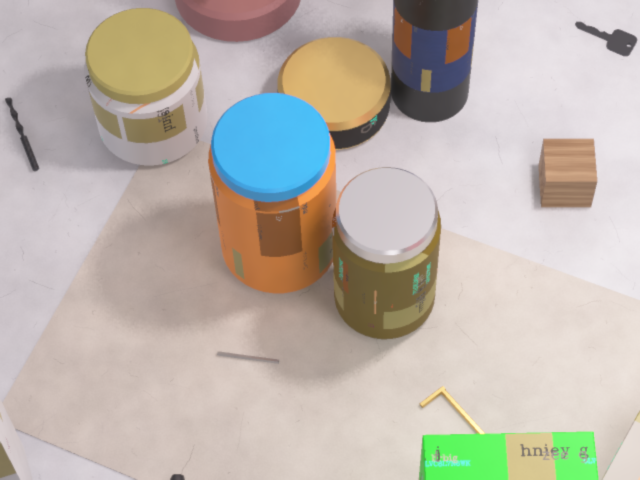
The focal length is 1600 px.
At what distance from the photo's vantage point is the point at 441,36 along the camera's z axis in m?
1.12

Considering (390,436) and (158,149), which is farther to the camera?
(158,149)

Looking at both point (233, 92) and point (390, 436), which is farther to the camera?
point (233, 92)

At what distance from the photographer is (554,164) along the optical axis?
3.776 ft

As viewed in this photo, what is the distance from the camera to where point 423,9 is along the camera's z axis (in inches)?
43.17

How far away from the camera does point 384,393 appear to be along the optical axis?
110.5 centimetres

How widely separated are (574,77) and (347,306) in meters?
0.28

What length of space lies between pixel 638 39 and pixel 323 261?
324mm

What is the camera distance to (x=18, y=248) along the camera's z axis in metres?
1.17

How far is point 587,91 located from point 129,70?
0.35m

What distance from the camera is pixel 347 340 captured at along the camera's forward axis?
112.5 cm

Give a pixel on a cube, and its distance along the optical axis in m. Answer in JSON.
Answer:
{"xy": [567, 172], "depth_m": 1.147}

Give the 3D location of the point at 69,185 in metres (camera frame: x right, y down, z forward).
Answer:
(-0.187, -0.041, 1.195)

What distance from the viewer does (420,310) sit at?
1.10 metres

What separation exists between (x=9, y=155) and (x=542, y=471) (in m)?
0.52

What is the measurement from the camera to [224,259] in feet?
3.77

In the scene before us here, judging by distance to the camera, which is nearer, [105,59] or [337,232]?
[337,232]

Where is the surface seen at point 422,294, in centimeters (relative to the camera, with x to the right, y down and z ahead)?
(6.9, 3.7, 108.0)
